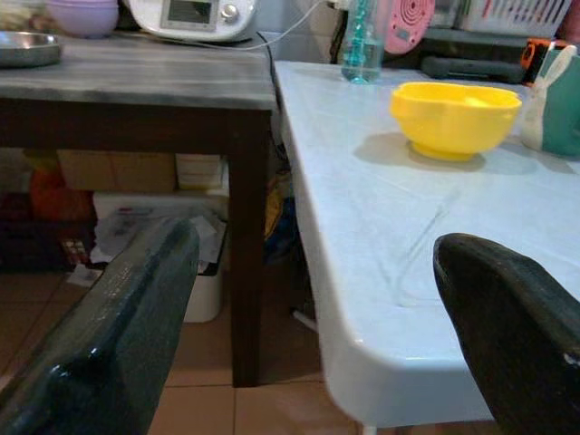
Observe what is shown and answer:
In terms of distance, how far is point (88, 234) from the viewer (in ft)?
3.74

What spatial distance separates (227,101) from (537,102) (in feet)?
1.20

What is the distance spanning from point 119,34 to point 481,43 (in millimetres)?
834

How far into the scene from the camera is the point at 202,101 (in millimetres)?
500

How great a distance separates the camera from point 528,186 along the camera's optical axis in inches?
12.22

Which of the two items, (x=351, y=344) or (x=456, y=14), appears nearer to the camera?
(x=351, y=344)

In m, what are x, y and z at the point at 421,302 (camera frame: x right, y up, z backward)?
(0.059, -0.039, -0.172)

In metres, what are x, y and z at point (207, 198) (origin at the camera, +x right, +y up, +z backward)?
(-0.256, 0.057, -1.091)

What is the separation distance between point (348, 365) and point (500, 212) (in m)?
0.17

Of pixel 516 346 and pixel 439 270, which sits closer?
pixel 516 346

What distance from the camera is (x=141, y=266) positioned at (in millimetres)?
72

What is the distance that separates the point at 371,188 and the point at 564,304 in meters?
0.22

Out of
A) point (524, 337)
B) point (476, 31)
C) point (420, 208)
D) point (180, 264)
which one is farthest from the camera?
point (476, 31)

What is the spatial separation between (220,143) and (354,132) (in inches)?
9.23

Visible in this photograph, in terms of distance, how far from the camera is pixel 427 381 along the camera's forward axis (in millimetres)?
150

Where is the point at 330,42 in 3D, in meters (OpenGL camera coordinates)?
(0.112, 0.542, -1.137)

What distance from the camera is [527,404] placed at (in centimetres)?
6.6

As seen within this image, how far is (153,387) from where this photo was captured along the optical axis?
74mm

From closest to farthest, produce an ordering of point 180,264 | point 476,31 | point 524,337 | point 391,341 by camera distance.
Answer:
1. point 524,337
2. point 180,264
3. point 391,341
4. point 476,31

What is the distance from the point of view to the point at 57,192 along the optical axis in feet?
3.50

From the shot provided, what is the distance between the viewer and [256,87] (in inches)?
21.45

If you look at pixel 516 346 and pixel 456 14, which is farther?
pixel 456 14
